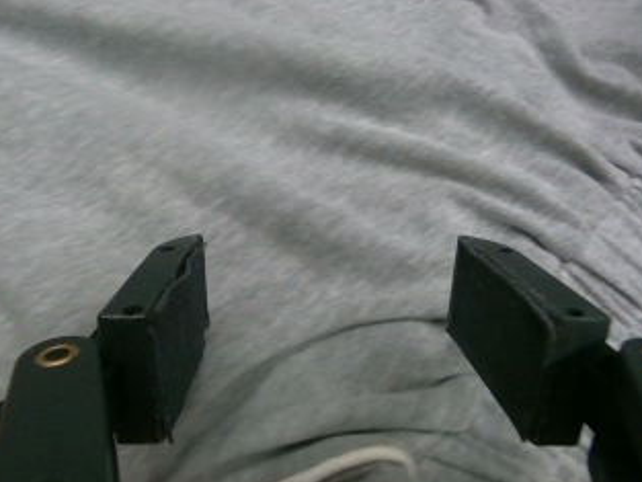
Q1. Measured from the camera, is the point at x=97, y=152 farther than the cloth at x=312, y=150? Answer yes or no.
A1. no

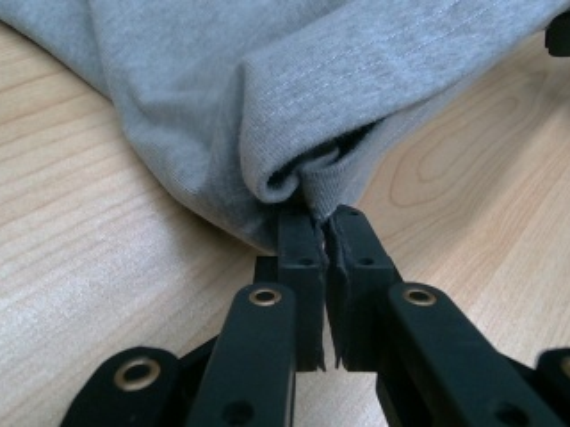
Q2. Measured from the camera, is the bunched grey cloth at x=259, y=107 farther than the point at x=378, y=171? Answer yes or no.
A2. no

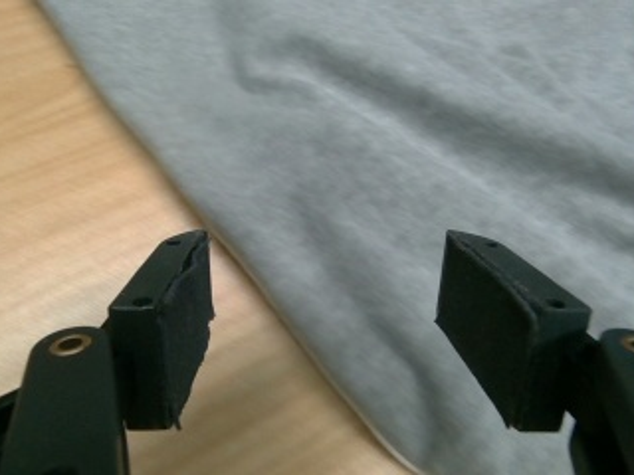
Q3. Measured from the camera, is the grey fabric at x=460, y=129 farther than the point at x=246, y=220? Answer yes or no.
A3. yes

